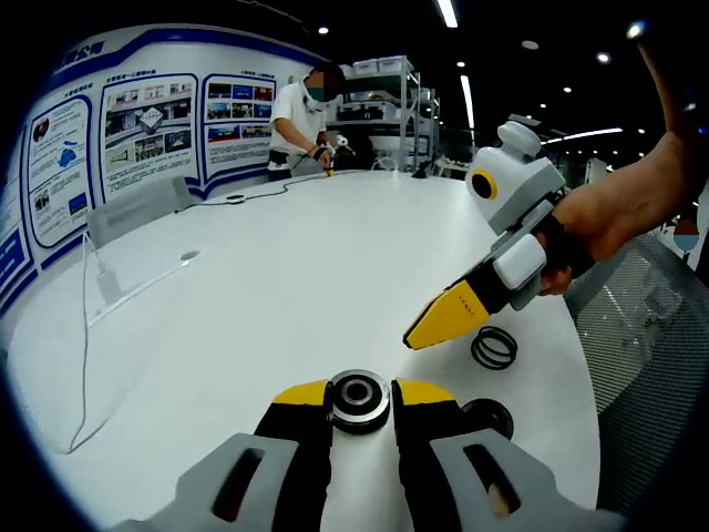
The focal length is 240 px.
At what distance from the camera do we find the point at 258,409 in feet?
0.443

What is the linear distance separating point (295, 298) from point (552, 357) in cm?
28.2

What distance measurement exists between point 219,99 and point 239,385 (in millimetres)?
2481

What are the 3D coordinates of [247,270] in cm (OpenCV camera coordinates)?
(-15.8, -0.2, 30.6)

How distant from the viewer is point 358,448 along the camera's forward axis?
11.6cm

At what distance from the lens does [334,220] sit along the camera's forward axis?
50.8 centimetres

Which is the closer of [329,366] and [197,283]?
[329,366]

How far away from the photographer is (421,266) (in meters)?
0.320

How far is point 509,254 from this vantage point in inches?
4.58

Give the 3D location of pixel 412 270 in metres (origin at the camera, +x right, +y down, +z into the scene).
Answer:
(0.071, -0.002, 0.310)

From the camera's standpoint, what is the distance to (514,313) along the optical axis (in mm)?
227

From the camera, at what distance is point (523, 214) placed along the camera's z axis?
14.5 cm

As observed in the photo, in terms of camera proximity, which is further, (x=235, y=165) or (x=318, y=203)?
(x=235, y=165)

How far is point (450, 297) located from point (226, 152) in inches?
97.25

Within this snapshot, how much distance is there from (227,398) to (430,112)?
3.952m

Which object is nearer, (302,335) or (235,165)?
(302,335)

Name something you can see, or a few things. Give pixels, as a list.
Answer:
- rings (494, 346)

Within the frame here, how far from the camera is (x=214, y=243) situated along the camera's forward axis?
400 millimetres
